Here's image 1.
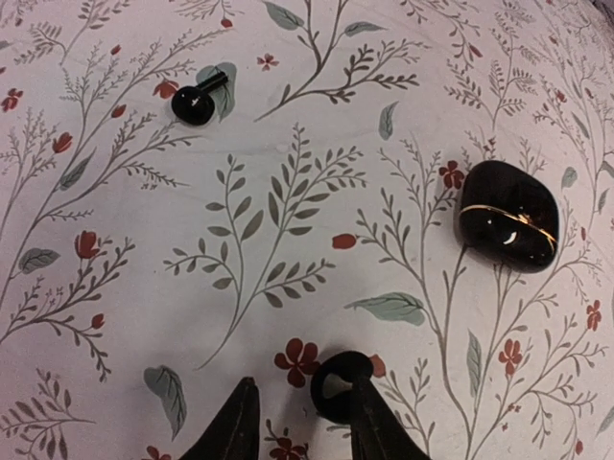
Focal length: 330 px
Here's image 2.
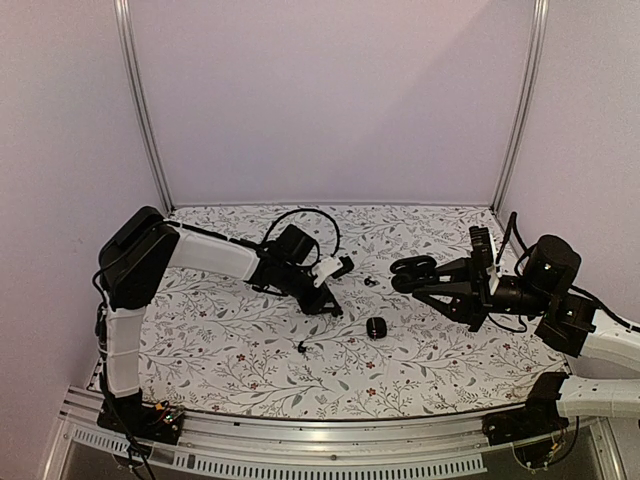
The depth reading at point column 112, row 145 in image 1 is 12 cm.
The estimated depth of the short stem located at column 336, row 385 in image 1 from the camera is 11 cm.
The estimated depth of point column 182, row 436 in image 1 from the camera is 10 cm.
